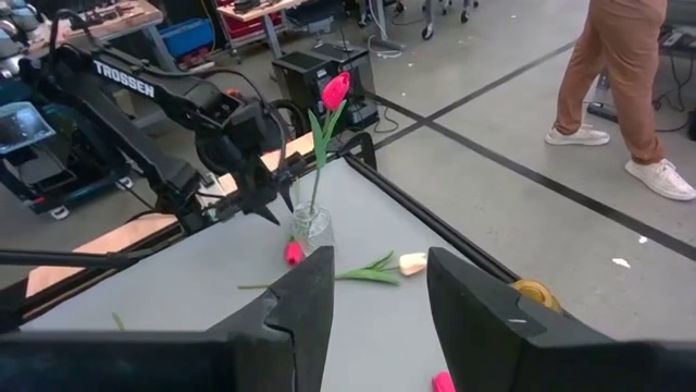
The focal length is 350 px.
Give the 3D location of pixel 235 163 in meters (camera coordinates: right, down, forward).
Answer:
(-0.185, -0.056, 0.571)

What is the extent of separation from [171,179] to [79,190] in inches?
93.08

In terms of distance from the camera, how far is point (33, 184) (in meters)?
2.340

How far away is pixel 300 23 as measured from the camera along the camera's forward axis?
3.293 meters

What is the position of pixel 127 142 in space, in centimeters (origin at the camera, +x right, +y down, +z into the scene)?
(-38.7, -9.8, 61.0)

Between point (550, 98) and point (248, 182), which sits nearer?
point (248, 182)

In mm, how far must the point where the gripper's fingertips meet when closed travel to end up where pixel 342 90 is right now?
368

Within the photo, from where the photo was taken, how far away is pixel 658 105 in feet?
7.126

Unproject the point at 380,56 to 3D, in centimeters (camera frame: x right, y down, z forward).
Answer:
(30.8, -143.0, 353.5)

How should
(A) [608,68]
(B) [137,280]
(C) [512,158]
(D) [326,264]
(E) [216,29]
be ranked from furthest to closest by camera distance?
1. (E) [216,29]
2. (C) [512,158]
3. (A) [608,68]
4. (B) [137,280]
5. (D) [326,264]

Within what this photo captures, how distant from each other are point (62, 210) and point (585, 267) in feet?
10.257

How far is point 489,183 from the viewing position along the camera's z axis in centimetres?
193.6

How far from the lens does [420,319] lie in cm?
51.8

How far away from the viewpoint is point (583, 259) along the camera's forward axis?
149.3 cm

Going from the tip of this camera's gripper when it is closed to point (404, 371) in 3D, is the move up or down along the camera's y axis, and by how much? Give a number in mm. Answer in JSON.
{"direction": "down", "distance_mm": 213}

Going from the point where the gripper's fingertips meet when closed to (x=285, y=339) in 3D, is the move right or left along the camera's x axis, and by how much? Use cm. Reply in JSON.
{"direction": "left", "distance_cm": 2.0}

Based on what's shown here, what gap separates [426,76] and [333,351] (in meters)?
2.912

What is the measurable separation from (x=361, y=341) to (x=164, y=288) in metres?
0.383

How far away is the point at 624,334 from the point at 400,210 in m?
1.140

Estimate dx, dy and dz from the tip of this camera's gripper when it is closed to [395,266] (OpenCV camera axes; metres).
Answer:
(0.067, 0.096, 0.485)

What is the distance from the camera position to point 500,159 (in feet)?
6.773

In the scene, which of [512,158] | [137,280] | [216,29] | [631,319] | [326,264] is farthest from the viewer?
[216,29]

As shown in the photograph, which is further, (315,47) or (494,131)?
(315,47)

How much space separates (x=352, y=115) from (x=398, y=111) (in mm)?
399

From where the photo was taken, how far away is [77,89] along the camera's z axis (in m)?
0.556

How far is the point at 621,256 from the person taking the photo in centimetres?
147.4

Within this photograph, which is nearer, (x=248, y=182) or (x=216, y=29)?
(x=248, y=182)
